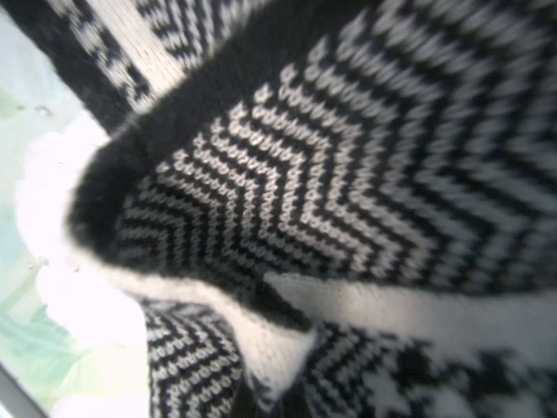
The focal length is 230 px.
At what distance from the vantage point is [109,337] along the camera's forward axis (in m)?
0.115

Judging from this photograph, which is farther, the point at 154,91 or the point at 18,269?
the point at 18,269

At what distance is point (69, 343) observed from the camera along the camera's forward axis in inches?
4.55

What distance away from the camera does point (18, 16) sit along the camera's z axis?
9.7 cm

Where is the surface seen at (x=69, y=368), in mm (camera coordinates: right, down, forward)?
(-113, 80, 117)

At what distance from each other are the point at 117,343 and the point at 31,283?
0.179ft

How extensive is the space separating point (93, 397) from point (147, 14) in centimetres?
17.5

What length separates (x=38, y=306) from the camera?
0.374 feet

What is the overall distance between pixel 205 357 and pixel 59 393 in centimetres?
11.5

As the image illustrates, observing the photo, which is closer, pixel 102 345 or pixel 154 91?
pixel 154 91

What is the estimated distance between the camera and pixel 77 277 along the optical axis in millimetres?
112

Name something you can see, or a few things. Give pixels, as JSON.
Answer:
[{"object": "knit", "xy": [287, 181]}]

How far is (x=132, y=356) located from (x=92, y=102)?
0.381 ft

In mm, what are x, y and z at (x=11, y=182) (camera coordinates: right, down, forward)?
(-136, -13, 109)

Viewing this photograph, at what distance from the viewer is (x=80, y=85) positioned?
0.310 feet

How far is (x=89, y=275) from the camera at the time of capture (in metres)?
0.112

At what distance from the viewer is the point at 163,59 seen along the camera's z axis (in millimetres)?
86
